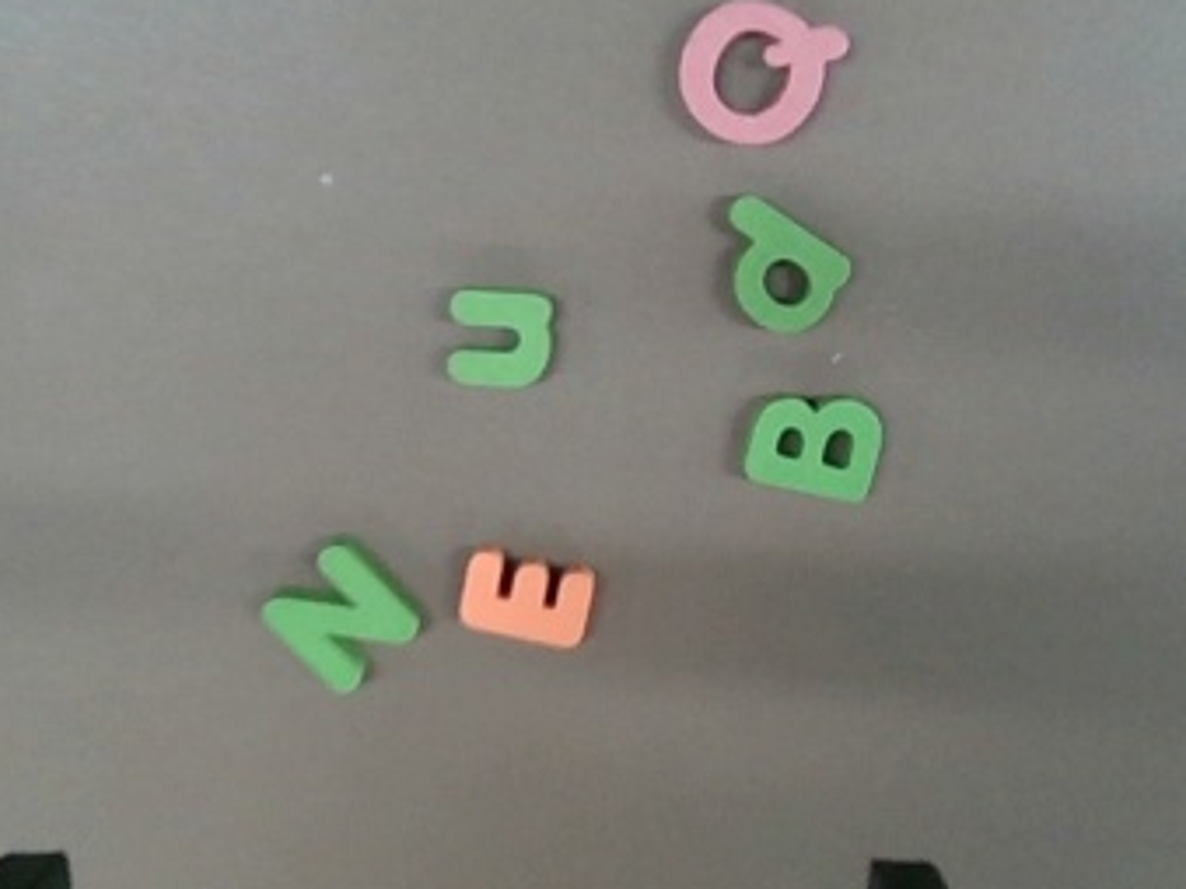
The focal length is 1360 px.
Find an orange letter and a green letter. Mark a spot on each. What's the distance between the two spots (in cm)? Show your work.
Orange letter: pixel (516, 600), depth ≈ 34.1 cm
Green letter: pixel (369, 610), depth ≈ 34.3 cm
Gap across the image ≈ 3.7 cm
Depth gap = 34.3 − 34.1 = 0.2 cm
Total distance = √(gap across the image² + depth gap²) = √(3.7² + 0.2²) = 3.7 cm
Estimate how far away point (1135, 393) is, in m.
0.33
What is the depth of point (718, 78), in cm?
31.7
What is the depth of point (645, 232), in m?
0.33
